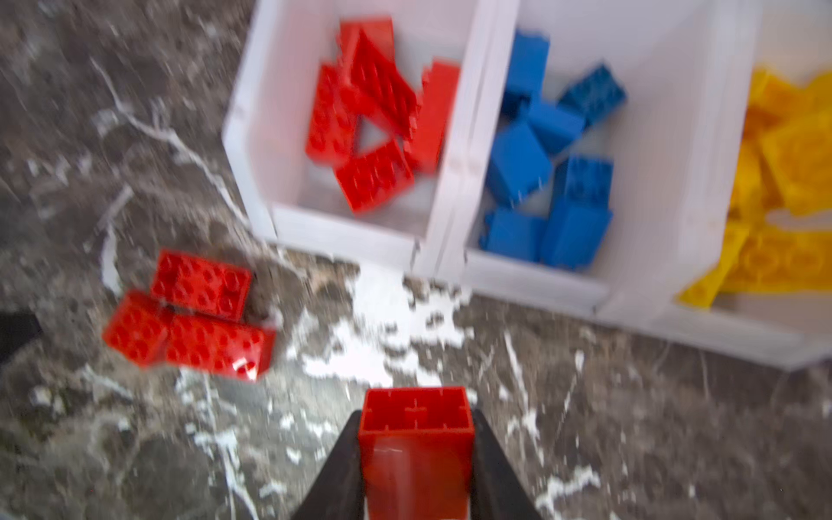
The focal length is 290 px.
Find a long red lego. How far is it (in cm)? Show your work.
Location: (417, 423)
Edge pixels: (361, 453), (472, 453)
Size in pixels = 472 − 361 = 111 px
True size ≈ 3.0 cm
Depth = focal length × true size / size in pixels = 290 × 3.0 / 111 = 7.8 cm
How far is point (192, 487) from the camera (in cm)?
21.3
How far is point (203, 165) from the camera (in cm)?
22.4
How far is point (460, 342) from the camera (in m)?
0.220
